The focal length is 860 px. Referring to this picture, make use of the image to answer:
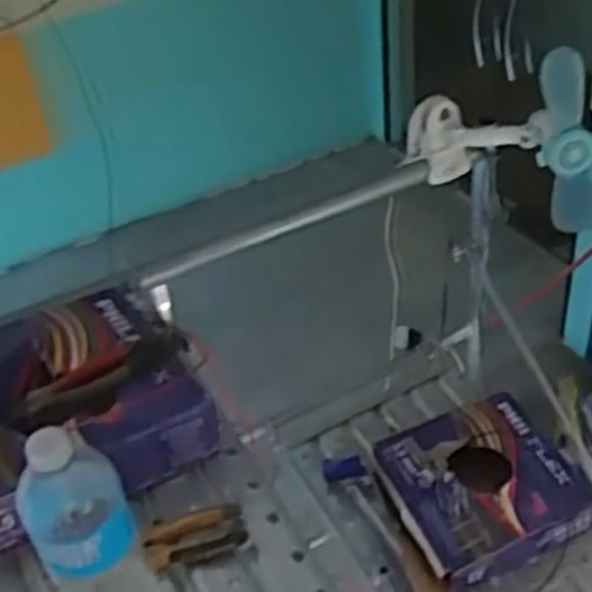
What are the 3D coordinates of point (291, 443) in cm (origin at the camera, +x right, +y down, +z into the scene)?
(-0.6, 25.5, 150.3)

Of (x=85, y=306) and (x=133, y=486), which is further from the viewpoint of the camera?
(x=85, y=306)

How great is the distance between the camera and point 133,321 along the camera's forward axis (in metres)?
1.042

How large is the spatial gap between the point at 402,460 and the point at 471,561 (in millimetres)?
194

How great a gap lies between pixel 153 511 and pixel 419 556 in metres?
0.546

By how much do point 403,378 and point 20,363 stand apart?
767 mm

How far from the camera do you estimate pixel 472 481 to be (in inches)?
51.30

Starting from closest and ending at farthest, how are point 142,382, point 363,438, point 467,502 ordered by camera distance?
point 142,382, point 467,502, point 363,438

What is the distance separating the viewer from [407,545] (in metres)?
1.322

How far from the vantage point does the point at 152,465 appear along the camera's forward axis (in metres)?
0.918

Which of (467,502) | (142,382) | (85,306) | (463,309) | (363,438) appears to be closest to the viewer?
(142,382)

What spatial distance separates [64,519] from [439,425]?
80.9 cm

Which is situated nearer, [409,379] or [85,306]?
[85,306]

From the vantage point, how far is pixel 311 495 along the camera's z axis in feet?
4.594

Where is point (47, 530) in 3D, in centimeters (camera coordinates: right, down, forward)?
(-19.3, 18.4, 69.4)

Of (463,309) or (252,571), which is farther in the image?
(463,309)

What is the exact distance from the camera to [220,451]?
3.118ft

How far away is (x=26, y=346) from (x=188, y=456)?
24.7 centimetres

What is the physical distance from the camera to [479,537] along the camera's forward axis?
1252 millimetres

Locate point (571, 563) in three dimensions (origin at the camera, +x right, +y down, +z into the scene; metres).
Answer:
(0.413, 0.401, 1.275)

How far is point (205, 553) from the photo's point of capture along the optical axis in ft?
2.812

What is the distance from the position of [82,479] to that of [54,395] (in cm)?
27.4

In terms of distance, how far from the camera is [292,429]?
1519 mm
